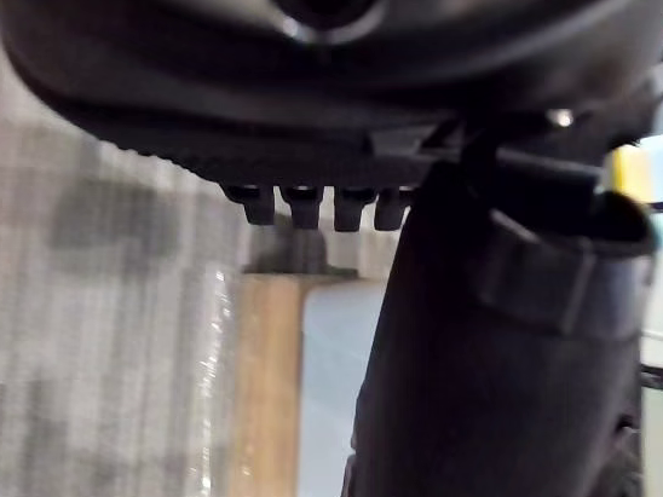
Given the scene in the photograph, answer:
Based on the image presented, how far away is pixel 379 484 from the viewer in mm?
61

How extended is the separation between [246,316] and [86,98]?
2.371 feet

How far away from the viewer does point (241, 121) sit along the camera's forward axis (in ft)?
0.178

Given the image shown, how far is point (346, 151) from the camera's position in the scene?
0.061 metres

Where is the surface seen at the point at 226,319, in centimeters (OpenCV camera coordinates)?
(-20.9, 14.4, 71.5)

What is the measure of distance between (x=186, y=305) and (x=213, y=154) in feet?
2.166

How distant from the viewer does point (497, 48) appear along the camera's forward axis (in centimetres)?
4.4

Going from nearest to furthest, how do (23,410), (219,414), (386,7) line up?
1. (386,7)
2. (23,410)
3. (219,414)

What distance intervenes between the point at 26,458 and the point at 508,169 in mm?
714

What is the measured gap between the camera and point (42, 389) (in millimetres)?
514

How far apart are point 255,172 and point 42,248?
0.600 metres

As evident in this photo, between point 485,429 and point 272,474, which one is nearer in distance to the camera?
point 485,429

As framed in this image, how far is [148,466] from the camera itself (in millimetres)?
602

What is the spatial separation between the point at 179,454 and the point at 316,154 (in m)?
0.747

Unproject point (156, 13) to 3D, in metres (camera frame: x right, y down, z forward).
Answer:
(-0.020, -0.027, 0.043)

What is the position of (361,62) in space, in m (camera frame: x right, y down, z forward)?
(0.004, -0.023, 0.046)

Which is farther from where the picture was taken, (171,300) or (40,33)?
(171,300)

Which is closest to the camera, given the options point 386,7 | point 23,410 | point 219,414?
point 386,7

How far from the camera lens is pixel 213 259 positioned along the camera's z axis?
2.309ft

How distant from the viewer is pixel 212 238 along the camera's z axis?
0.704 m

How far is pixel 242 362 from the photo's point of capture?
2.404ft

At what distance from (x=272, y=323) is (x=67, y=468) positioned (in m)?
0.378

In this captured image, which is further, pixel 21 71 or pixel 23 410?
pixel 23 410
